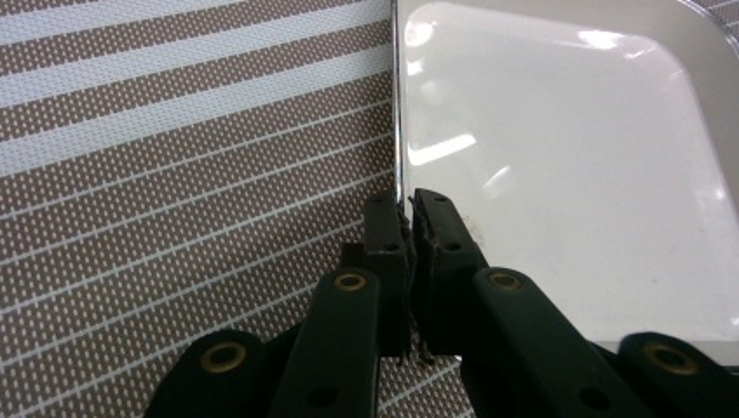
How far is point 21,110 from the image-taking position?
0.365ft

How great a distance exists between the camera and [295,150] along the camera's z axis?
0.124 metres

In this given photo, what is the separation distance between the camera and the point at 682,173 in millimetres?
147

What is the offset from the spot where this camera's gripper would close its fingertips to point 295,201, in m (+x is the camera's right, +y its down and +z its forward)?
(-0.033, -0.010, 0.004)

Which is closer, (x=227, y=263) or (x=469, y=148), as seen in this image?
(x=227, y=263)

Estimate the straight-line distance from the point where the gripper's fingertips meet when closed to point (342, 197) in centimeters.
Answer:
2.3

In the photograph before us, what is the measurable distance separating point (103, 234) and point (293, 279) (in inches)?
2.11

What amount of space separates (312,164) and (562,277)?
0.279ft

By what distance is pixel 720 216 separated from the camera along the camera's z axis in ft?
0.463

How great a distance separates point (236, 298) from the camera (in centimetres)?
10.5

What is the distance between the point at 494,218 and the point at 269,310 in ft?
0.238

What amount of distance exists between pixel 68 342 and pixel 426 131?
116 millimetres

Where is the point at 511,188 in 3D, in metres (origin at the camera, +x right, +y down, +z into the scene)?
(0.047, -0.007, 0.125)

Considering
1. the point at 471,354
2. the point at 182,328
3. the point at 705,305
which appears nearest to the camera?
the point at 471,354

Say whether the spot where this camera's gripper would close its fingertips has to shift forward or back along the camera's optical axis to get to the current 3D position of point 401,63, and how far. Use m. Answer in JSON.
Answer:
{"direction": "forward", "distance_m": 0.023}

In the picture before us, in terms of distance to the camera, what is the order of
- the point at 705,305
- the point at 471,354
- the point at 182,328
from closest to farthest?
the point at 471,354
the point at 182,328
the point at 705,305

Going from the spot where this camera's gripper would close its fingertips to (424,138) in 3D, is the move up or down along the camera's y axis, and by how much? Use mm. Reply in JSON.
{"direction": "up", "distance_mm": 31}

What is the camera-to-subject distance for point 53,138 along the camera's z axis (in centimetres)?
11.0

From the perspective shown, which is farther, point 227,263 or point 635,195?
point 635,195

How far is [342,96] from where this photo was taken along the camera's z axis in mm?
135

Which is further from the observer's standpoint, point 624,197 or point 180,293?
point 624,197

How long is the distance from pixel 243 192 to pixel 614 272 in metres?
0.120

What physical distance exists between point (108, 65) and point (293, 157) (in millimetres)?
67

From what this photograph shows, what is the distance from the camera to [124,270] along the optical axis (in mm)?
102

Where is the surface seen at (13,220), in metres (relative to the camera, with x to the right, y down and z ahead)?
(-0.096, 0.003, 0.101)

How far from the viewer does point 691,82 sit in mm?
167

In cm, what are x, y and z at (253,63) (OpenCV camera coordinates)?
(-4.1, -5.1, 13.2)
